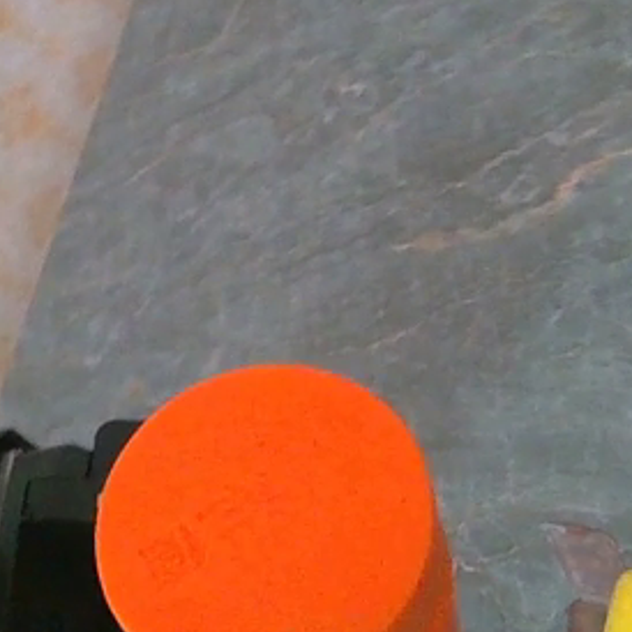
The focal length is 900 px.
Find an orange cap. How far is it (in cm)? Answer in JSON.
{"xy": [275, 563], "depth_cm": 12.5}
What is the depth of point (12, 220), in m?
0.812
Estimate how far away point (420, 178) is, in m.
0.492
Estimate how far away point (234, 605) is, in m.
0.123
